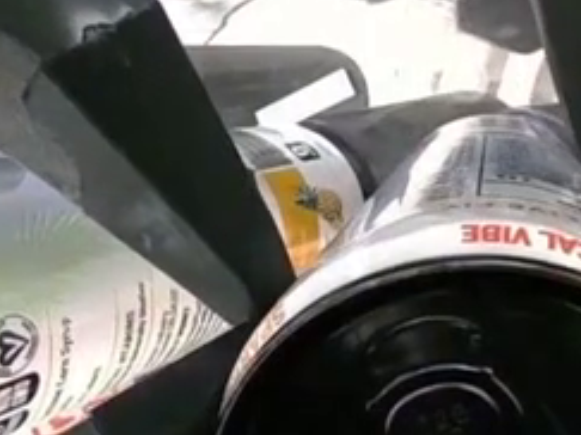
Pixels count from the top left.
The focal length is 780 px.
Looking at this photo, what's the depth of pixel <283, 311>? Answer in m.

~0.080 metres

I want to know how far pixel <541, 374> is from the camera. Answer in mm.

~73 millimetres

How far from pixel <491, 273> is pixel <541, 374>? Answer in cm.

~1.1 centimetres

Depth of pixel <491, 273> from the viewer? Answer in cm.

~7.2 centimetres

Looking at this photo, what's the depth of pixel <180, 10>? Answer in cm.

~29.0 centimetres

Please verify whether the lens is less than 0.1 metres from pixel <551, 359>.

yep

